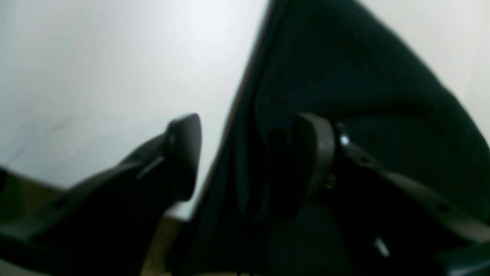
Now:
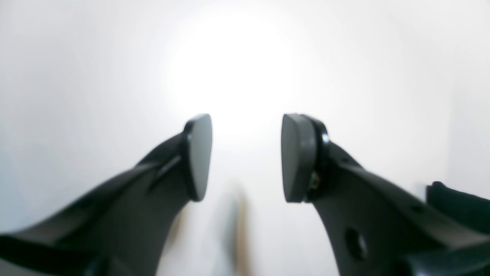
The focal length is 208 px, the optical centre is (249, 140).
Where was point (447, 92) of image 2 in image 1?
out of view
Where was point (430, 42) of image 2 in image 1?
out of view
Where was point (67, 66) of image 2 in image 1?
out of view
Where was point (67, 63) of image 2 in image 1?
out of view
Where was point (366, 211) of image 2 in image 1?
on the gripper
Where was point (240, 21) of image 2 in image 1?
out of view
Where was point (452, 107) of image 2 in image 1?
out of view
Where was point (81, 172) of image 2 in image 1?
out of view
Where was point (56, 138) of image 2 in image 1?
out of view
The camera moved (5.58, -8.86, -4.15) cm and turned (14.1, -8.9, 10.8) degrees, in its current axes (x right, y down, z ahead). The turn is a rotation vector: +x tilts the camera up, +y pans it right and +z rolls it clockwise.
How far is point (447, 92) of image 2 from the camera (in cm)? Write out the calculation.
Match in image 1: out of view, so can't triangulate
Depth by eye ≈ 26.1 cm
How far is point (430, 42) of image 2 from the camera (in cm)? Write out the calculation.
Match in image 1: out of view, so can't triangulate
Depth by eye ≈ 27.1 cm
